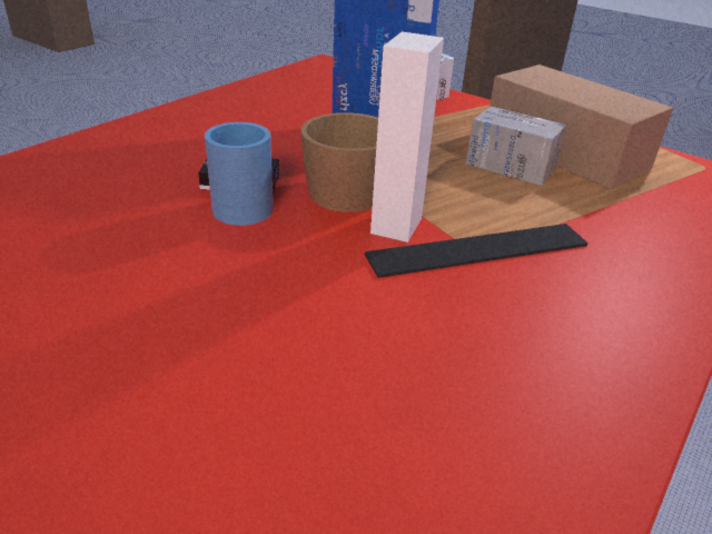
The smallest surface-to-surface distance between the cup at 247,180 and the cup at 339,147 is 29 mm.
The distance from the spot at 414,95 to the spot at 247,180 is 148 mm.
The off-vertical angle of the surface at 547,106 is 0°.
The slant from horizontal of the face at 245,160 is 90°.
